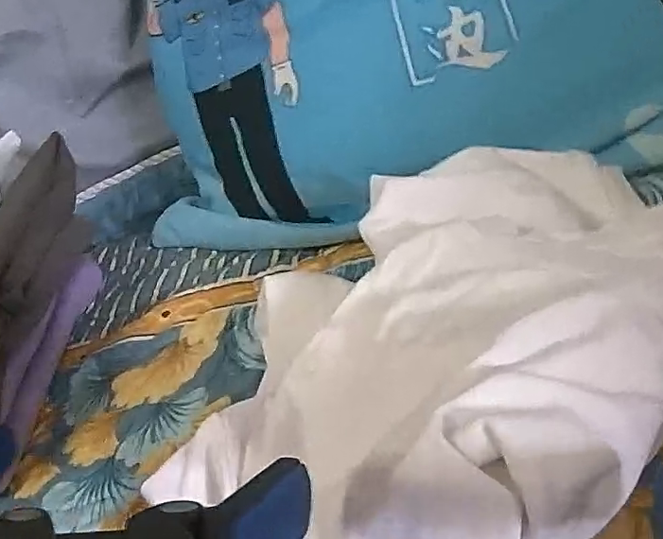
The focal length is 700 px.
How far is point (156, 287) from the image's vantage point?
42.4 cm

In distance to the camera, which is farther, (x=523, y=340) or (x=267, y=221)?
(x=267, y=221)

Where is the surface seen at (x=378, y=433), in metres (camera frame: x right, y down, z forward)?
(0.012, 0.045, 0.190)

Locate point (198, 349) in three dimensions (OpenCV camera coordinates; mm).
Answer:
(-69, 40, 355)

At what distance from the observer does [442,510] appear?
6.05 inches

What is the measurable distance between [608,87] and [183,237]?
0.266m

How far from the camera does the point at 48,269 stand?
0.385 metres

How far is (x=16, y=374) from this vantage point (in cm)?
34.9

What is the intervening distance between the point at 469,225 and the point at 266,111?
0.157 meters

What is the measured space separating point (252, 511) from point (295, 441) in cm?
11.4

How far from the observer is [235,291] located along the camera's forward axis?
385mm

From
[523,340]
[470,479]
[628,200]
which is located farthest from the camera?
[628,200]

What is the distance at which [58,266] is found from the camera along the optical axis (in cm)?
39.5

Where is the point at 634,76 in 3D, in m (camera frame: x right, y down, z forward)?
(0.146, -0.099, 0.317)

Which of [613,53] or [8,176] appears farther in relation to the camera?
[8,176]

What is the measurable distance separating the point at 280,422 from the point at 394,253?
3.01 inches

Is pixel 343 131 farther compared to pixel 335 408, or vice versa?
pixel 343 131

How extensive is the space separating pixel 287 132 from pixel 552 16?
5.82 inches

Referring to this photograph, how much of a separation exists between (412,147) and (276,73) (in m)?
0.084

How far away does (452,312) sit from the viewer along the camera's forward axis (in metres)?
0.217

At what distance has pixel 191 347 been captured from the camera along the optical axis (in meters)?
0.360

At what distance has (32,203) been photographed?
38.9cm

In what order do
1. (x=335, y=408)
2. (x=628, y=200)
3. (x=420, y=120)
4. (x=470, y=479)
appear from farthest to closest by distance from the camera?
1. (x=420, y=120)
2. (x=628, y=200)
3. (x=335, y=408)
4. (x=470, y=479)
